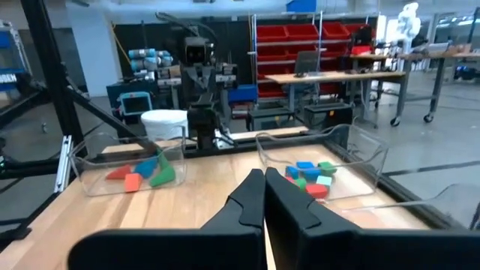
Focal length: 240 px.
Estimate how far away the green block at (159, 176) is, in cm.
56.3
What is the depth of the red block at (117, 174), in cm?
56.3
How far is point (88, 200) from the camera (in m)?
0.541
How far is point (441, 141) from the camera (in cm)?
266.8
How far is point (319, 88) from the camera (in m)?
3.649
